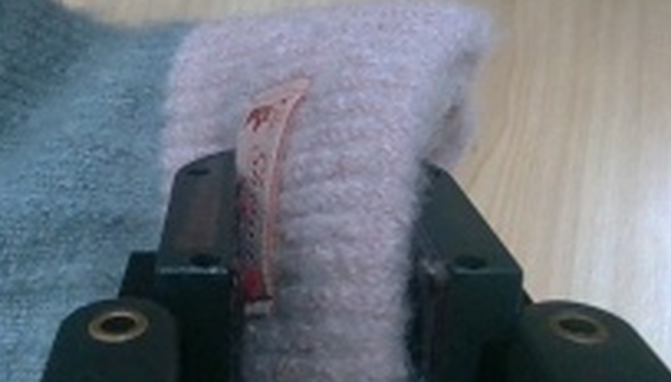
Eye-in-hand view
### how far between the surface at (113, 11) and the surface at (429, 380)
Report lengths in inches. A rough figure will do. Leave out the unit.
11

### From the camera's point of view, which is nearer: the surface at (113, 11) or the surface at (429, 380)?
surface at (429, 380)

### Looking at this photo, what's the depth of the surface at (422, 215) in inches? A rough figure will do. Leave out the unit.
4

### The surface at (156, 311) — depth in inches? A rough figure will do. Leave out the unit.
3

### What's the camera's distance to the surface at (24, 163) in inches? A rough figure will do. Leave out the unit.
5

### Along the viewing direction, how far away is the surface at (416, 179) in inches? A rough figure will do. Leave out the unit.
4

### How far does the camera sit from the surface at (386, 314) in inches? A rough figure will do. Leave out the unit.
3

